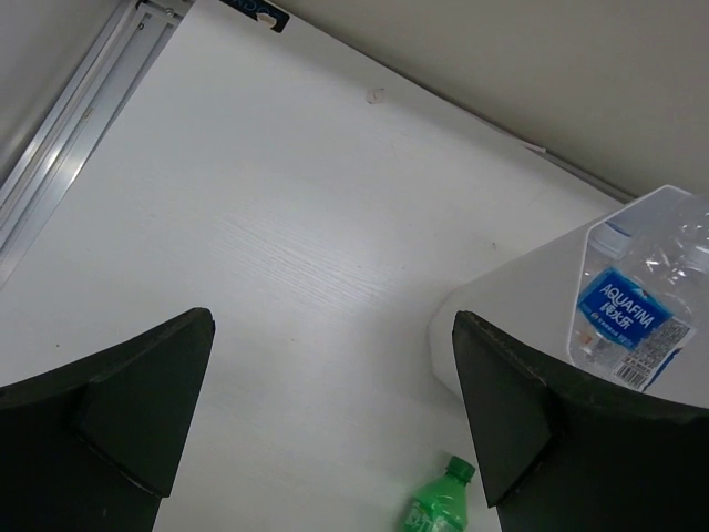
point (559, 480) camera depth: 73 mm
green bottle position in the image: (440, 504)
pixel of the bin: (521, 295)
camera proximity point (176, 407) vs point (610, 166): Point (176, 407)
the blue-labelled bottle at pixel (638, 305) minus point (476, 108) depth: -324 mm
